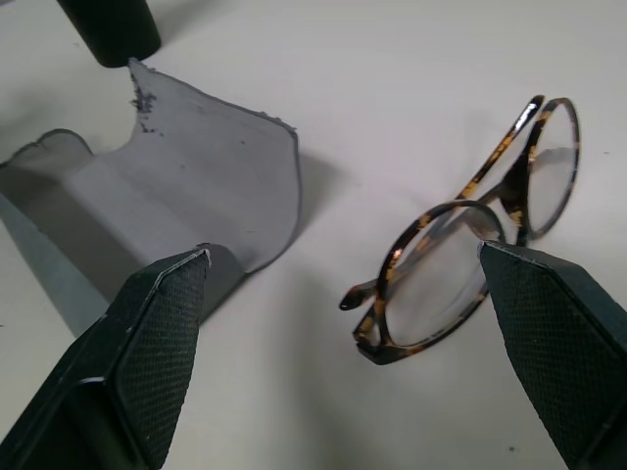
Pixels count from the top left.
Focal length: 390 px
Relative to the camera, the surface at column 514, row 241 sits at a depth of 15.2 centimetres.
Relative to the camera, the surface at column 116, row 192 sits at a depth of 22.3 centimetres.
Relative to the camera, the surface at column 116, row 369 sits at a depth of 5.6 centimetres.
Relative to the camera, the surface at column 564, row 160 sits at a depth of 17.2 centimetres.
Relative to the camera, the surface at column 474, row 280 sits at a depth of 14.4 centimetres.
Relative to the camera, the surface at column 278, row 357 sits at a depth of 13.6 centimetres.
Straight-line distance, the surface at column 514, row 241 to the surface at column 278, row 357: 10.1 centimetres.
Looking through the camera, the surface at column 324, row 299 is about 14.9 centimetres away.
